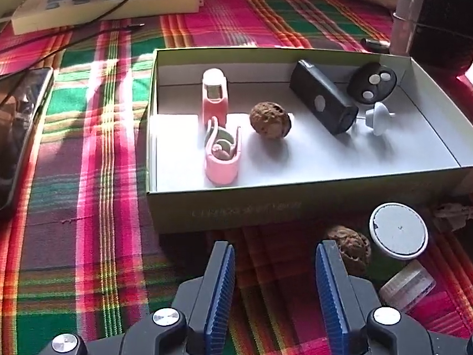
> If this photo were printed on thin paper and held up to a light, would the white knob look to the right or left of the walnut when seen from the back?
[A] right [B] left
B
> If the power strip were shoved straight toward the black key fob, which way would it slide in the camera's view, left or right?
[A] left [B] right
B
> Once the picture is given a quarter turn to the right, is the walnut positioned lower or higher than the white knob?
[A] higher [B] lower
A
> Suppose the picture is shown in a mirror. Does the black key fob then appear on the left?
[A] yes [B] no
A
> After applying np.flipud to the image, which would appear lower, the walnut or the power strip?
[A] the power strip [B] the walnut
A
